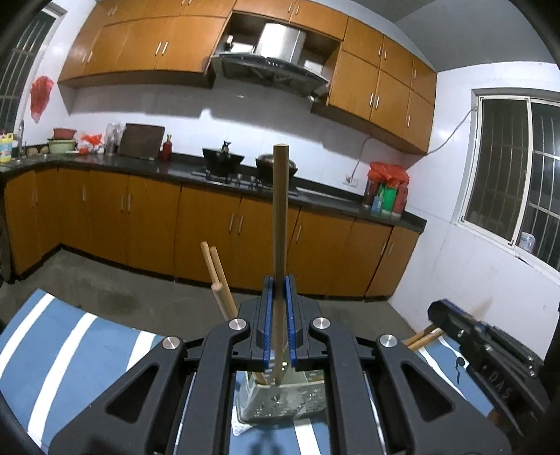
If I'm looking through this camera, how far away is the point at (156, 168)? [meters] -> 1.23
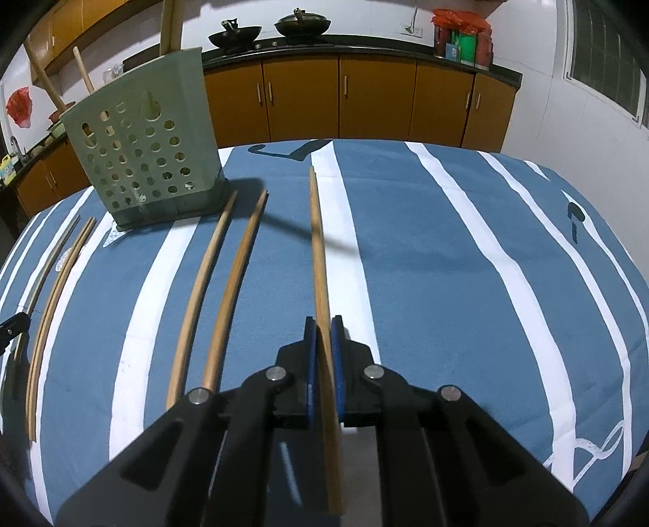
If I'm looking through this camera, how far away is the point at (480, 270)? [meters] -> 0.16
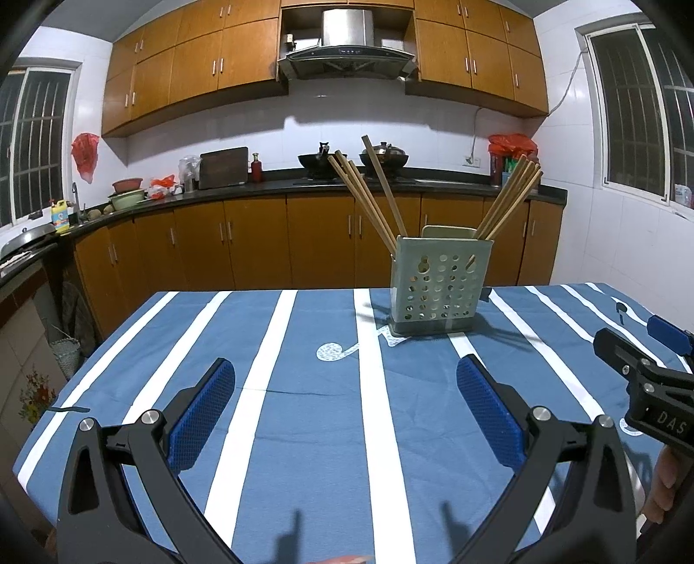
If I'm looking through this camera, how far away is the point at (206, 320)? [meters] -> 0.39
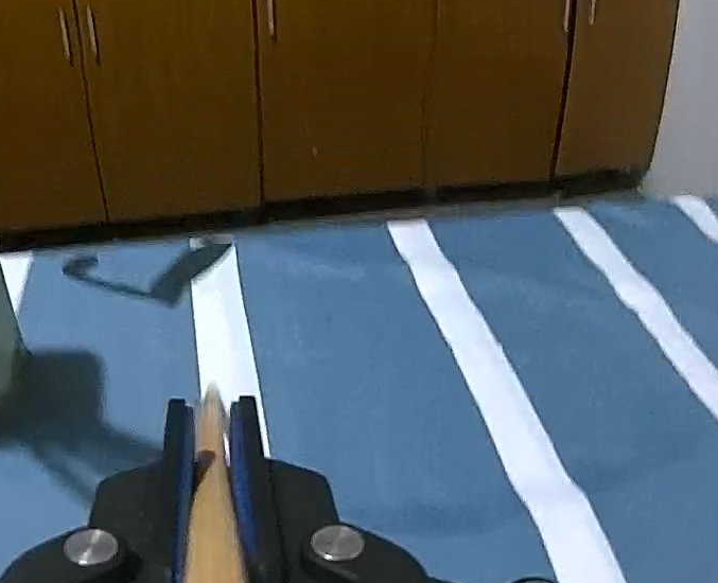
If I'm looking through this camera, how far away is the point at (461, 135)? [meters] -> 1.60
